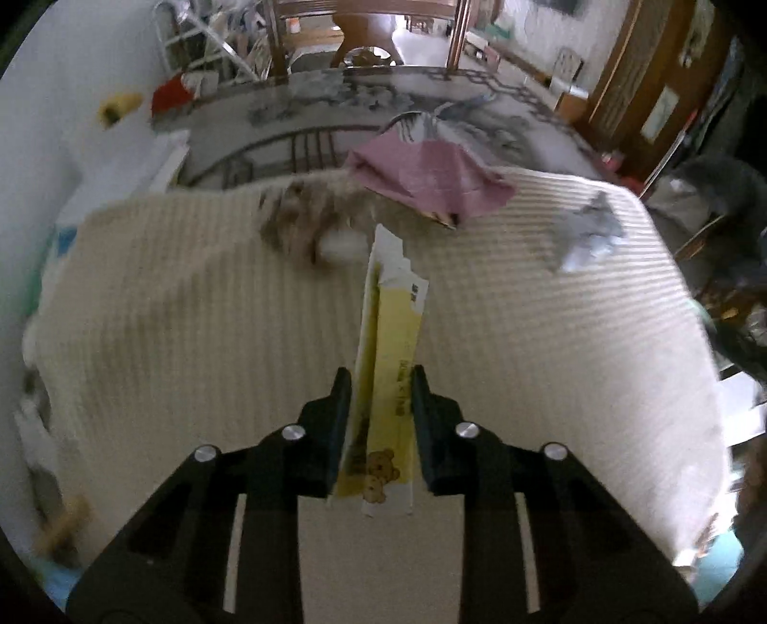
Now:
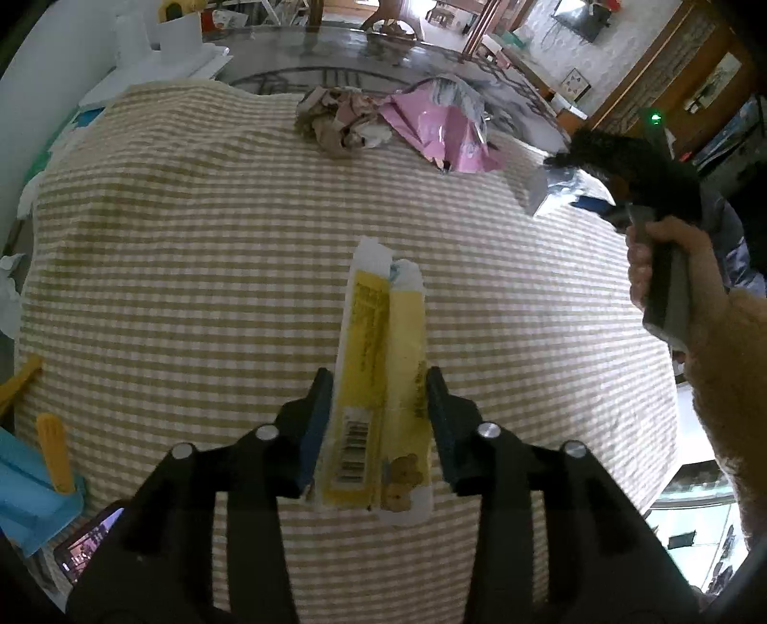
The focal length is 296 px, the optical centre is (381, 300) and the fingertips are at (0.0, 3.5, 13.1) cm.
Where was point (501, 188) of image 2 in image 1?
[518, 245]
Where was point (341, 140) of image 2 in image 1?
[311, 255]
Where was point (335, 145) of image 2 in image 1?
[305, 262]
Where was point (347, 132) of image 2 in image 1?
[314, 245]
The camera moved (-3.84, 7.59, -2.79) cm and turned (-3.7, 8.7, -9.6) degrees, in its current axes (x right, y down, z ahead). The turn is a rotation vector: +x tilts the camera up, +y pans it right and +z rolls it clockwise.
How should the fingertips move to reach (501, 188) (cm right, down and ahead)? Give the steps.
In image 1: (518, 245)
Lens distortion: too large to triangulate
Estimated depth: about 28.0 cm
Right of the camera: about 12.8 cm
Down from the camera: about -11.9 cm
Offset = (right, down, depth) - fingertips = (12.8, -11.9, 28.0) - (0.0, 3.5, 13.1) = (12.8, -15.4, 14.9) cm
Would closing now pinch that exact spot? no
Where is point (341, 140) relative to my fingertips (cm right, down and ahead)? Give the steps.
In image 1: (311, 255)
Lens distortion: too large to triangulate
Estimated depth: about 21.5 cm
Right of the camera: about -3.3 cm
Down from the camera: about -13.1 cm
Offset = (right, down, depth) - fingertips = (-3.3, -13.1, 21.5) - (0.0, 3.5, 13.1) = (-3.3, -16.6, 8.4) cm
Would closing now pinch that exact spot? no
